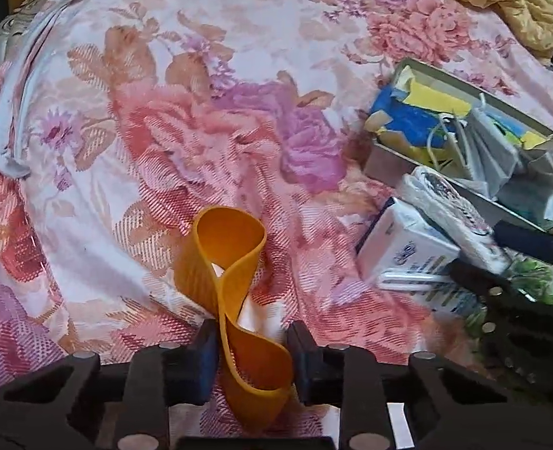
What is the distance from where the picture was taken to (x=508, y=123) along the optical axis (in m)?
0.476

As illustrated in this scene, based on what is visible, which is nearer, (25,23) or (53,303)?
(53,303)

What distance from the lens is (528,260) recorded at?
0.713 feet

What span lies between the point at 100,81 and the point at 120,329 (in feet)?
0.537

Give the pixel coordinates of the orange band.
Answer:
(234, 288)

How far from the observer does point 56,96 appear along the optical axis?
201 millimetres

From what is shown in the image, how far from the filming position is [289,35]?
478 millimetres

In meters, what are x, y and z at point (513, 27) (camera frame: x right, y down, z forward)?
(0.494, -0.408, 0.633)

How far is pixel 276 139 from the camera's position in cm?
28.3

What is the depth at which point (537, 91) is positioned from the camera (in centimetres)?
55.3

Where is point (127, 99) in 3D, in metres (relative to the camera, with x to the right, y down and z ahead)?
(-0.099, -0.085, 0.244)

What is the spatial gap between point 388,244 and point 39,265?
0.195m

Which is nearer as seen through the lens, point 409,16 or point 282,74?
point 282,74

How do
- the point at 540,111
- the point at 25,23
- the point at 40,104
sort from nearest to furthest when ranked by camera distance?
the point at 40,104 → the point at 25,23 → the point at 540,111

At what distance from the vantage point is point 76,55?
0.223m

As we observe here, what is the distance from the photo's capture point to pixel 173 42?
302 millimetres

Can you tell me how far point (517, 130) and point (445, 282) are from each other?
36.4 cm

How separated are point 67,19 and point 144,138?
0.135 m
